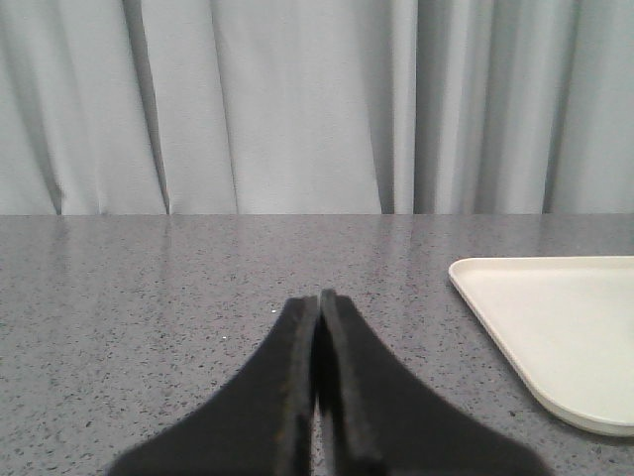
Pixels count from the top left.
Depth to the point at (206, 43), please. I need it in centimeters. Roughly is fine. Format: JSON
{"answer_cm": 57}
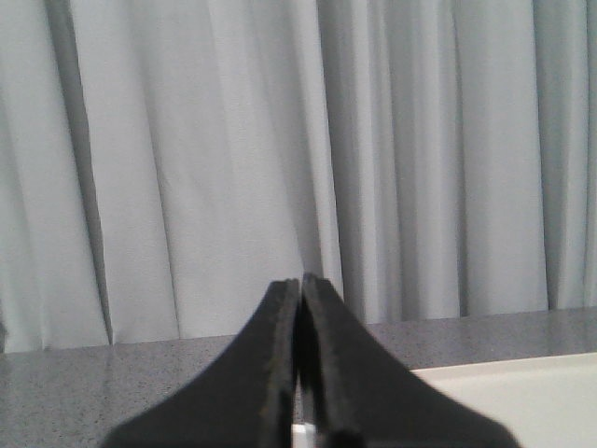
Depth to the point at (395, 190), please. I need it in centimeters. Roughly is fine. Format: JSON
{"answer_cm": 69}
